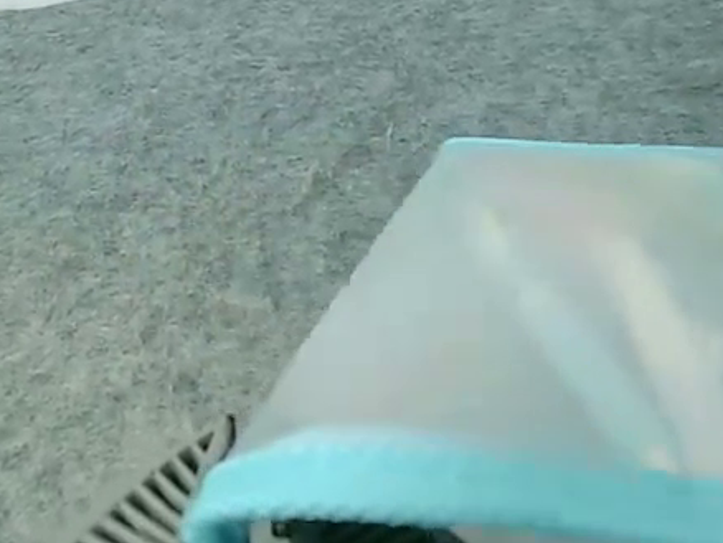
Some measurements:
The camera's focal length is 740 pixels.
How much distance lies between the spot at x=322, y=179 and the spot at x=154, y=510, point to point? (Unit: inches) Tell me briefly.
It comes to 7.2 inches.
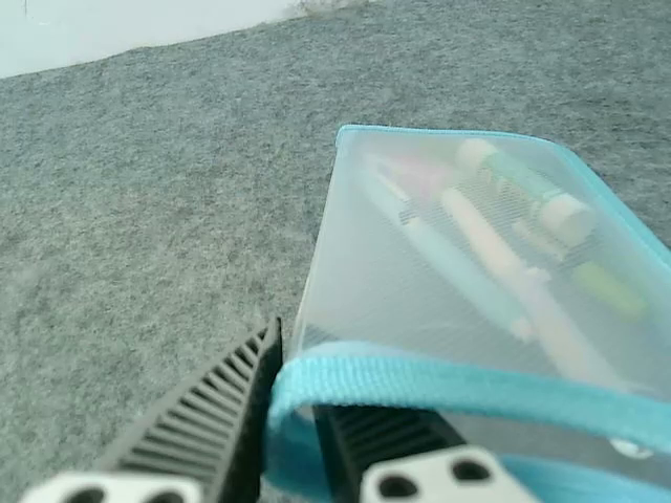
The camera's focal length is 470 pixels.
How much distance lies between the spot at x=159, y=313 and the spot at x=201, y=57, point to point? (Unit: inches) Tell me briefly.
It comes to 8.6 inches.
